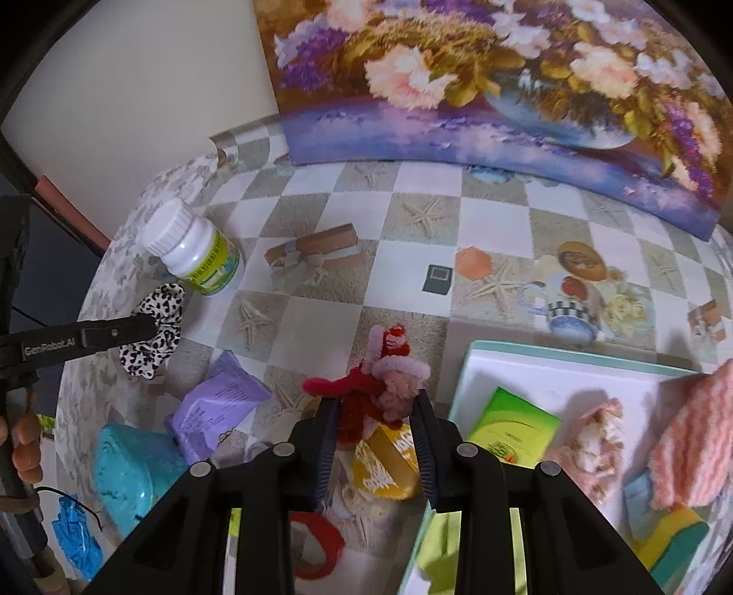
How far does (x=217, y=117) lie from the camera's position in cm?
34.0

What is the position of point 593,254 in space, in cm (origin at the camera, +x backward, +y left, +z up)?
(-18.9, -19.8, 6.1)

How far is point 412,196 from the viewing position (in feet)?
0.81

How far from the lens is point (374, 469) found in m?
0.16

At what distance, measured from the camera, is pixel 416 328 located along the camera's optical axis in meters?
0.20

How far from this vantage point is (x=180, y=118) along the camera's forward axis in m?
0.33

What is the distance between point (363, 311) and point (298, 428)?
13.2 cm

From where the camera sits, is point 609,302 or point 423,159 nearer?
point 609,302

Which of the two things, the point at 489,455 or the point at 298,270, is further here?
the point at 298,270

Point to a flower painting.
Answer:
[504, 78]

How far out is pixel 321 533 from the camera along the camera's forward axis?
14.9 centimetres

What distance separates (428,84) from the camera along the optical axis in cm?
19.1

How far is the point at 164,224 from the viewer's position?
164 mm

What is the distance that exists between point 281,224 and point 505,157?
245mm

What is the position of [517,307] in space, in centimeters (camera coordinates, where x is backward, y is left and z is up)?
(-18.9, -10.9, 1.1)

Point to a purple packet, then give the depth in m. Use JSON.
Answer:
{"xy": [216, 412], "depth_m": 0.183}

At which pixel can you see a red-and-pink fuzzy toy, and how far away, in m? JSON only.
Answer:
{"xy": [380, 380], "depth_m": 0.113}

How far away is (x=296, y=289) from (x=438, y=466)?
19.6 cm

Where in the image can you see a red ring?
[325, 541]

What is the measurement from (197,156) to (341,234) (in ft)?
1.48

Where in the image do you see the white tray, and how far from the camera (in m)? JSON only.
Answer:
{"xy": [550, 366], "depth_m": 0.163}

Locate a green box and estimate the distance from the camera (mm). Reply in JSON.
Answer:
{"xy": [513, 428], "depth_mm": 138}

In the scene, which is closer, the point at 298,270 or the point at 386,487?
the point at 386,487
